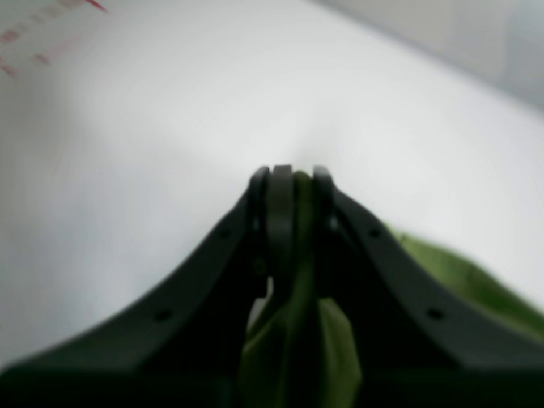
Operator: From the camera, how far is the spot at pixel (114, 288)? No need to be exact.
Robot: About 28 centimeters.
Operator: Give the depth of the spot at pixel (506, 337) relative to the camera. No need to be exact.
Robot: About 5 centimeters.
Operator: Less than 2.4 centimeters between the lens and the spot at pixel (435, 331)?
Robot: No.
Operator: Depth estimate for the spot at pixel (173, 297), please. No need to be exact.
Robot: About 6 centimeters.
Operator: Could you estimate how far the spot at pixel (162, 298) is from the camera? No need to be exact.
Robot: About 6 centimeters.
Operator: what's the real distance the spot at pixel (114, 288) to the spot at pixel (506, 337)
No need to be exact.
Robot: About 30 centimeters.
